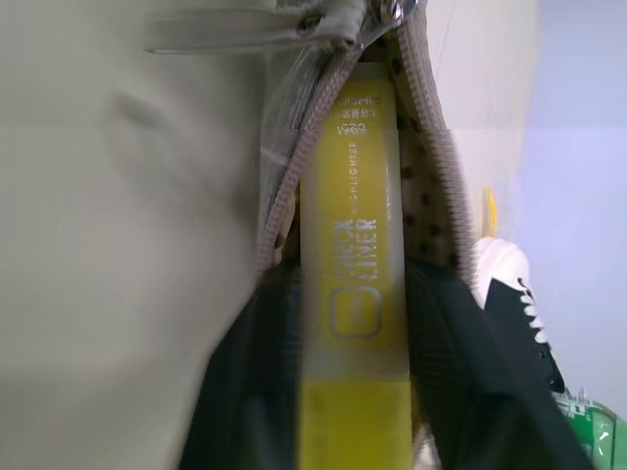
between pixel (128, 101) and pixel (324, 341) which is further from camera
pixel (128, 101)
What's the distance from my viewpoint to the highlighter at (354, 293), in mm? Leave out the unit.
85
distance the highlighter at (354, 293) and pixel (324, 341)
Use mm. Leave out the unit.
12
If you measured straight from pixel (302, 265) to pixel (471, 249) with a ruler, what would you get, in mm? Leave out the unit.
39
